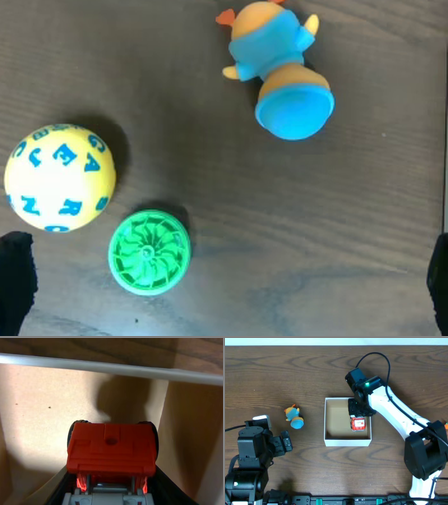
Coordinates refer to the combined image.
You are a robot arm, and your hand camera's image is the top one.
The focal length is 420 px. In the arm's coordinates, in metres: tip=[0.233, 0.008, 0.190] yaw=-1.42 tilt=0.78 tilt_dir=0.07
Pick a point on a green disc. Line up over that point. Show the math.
Green disc: at (150, 253)
Spot straight below the gripper: (200, 249)
Error right in the image ~ -0.033 m
Error up in the image ~ -0.002 m
Image right, in the arm's axes = (cos(yaw), sin(yaw)) = (cos(-1.42), sin(-1.42)) = (0.150, -0.989)
Image up, in the arm's axes = (-sin(yaw), cos(yaw)) = (0.989, 0.150)
Move = error right * image right + error up * image up = -0.033 * (0.150, -0.989) + (-0.002) * (0.989, 0.150) = (-0.007, 0.032) m
New position = tip + move = (0.233, 0.008) + (-0.007, 0.032) = (0.226, 0.040) m
Length of the move = sqrt((-0.007)**2 + 0.032**2) = 0.033 m
Already lined up (within 0.02 m)? 0.033 >= 0.02, so no
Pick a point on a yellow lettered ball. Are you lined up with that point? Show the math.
Yellow lettered ball: at (60, 176)
Spot straight below the gripper: (200, 249)
Error right in the image ~ -0.082 m
Error up in the image ~ 0.039 m
Image right, in the arm's axes = (cos(yaw), sin(yaw)) = (cos(-1.42), sin(-1.42)) = (0.150, -0.989)
Image up, in the arm's axes = (-sin(yaw), cos(yaw)) = (0.989, 0.150)
Move = error right * image right + error up * image up = -0.082 * (0.150, -0.989) + 0.039 * (0.989, 0.150) = (0.026, 0.087) m
New position = tip + move = (0.233, 0.008) + (0.026, 0.087) = (0.259, 0.095) m
Length of the move = sqrt(0.026**2 + 0.087**2) = 0.091 m
Lined up (within 0.02 m)? 0.091 >= 0.02, so no
